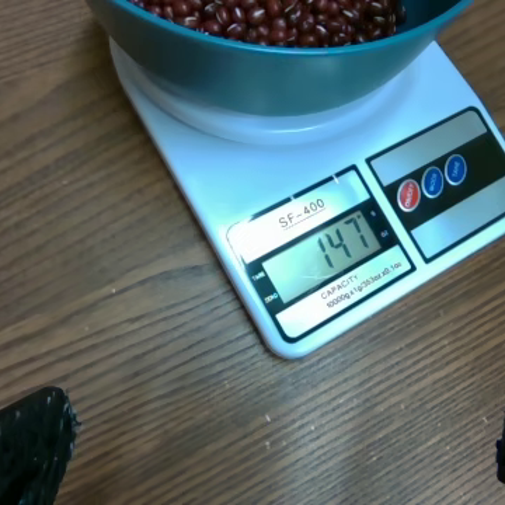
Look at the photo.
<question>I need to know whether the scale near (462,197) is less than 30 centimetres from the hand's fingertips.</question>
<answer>Yes.</answer>
